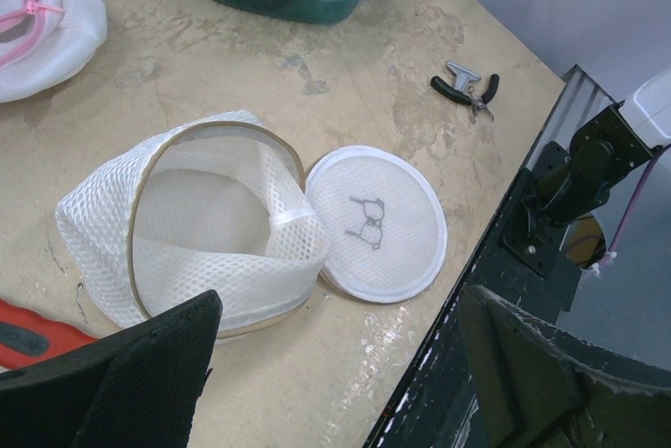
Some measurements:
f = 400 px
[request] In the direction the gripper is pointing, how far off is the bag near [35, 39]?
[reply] around 21.8 centimeters
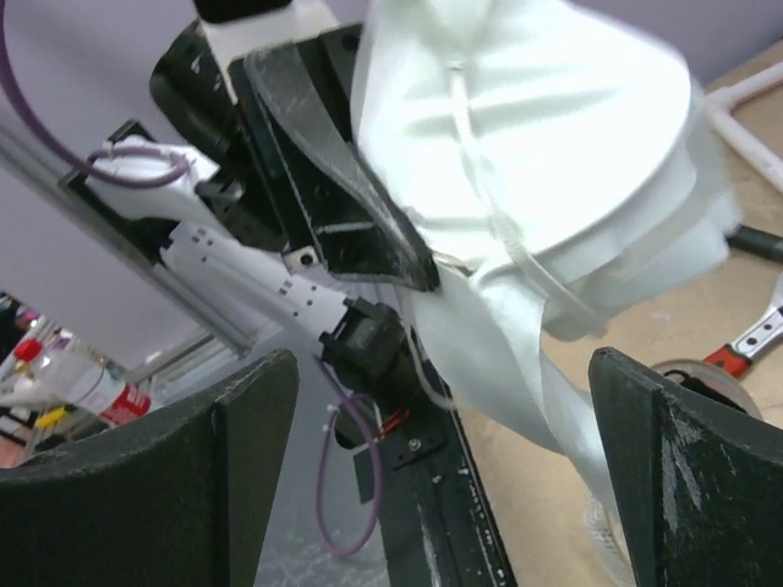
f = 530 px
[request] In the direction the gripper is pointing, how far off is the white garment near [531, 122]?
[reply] around 8.3 centimeters
